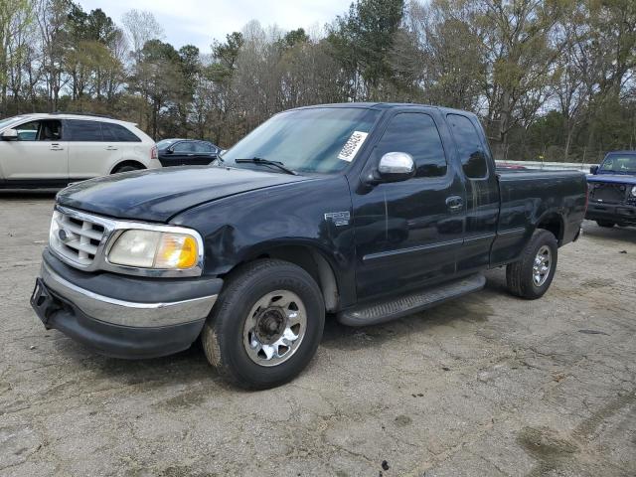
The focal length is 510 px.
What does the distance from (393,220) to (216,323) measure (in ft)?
4.93

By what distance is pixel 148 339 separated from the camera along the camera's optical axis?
8.98ft

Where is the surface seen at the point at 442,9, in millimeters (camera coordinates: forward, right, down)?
(35125, 8567, -15734)

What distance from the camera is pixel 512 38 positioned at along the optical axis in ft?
112

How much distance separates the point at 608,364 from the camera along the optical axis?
3947 mm

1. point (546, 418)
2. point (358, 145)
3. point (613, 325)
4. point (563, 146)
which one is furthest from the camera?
point (563, 146)

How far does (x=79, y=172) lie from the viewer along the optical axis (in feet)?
35.1

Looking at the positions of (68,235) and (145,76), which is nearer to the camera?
(68,235)

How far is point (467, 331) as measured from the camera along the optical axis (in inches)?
176

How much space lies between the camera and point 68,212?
3170mm

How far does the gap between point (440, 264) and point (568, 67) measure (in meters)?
37.0

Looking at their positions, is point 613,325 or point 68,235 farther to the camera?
point 613,325

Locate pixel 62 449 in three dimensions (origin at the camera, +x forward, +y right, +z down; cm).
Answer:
(248, -124, 103)

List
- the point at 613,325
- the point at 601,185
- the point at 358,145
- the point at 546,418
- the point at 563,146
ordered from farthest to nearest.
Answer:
the point at 563,146
the point at 601,185
the point at 613,325
the point at 358,145
the point at 546,418

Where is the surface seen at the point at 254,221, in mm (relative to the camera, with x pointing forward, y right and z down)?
(2965, -366, -101)

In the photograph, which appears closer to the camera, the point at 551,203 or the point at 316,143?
the point at 316,143

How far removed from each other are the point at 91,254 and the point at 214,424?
3.83 feet

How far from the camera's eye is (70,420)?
2.72m

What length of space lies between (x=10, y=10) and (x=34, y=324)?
104 feet

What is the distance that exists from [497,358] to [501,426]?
1.04m

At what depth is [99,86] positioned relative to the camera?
130 feet

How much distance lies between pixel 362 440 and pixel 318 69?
43.8m

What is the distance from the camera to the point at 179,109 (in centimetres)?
4506
